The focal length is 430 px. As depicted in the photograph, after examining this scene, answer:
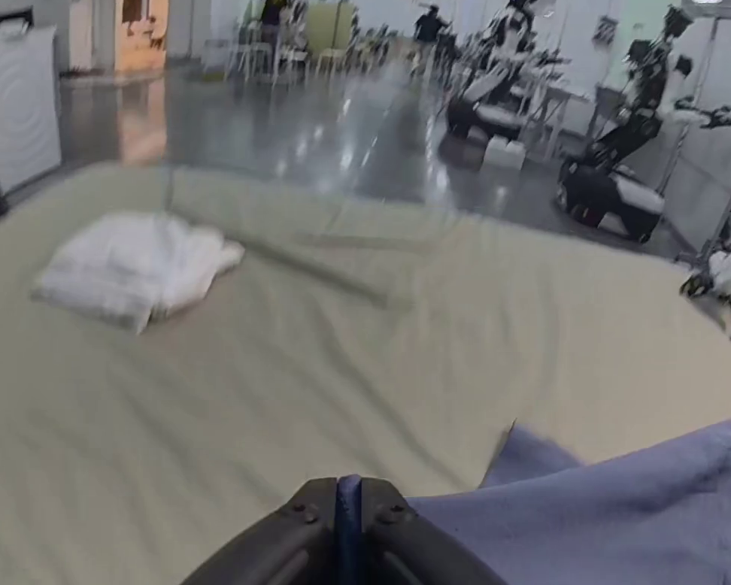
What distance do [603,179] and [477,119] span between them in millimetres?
1535

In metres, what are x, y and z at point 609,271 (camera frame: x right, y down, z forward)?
(0.531, -0.048, 0.833)

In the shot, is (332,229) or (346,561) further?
(332,229)

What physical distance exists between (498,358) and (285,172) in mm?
2130

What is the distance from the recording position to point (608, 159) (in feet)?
7.67

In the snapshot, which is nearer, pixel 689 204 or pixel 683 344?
pixel 683 344

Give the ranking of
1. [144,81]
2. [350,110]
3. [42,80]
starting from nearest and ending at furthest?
[42,80] < [350,110] < [144,81]

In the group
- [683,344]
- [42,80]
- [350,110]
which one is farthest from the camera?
[350,110]

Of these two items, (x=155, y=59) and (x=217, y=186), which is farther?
(x=155, y=59)

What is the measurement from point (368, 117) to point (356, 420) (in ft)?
12.84

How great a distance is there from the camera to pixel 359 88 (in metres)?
5.08

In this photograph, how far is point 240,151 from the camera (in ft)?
8.72

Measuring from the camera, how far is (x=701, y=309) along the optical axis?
0.78 metres

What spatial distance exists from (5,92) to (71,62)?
5.06 metres

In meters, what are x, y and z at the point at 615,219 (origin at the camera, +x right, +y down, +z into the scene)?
(1.530, -0.456, 2.307)

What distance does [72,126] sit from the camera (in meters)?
2.95

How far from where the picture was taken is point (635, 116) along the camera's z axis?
2134 mm

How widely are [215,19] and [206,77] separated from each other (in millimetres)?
1305

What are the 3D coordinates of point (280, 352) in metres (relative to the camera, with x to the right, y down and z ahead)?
(-0.098, 0.069, 0.486)

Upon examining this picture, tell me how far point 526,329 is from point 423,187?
78.73 inches

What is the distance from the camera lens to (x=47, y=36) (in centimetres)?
155.7

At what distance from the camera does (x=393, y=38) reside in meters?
5.83

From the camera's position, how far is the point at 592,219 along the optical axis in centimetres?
236.9
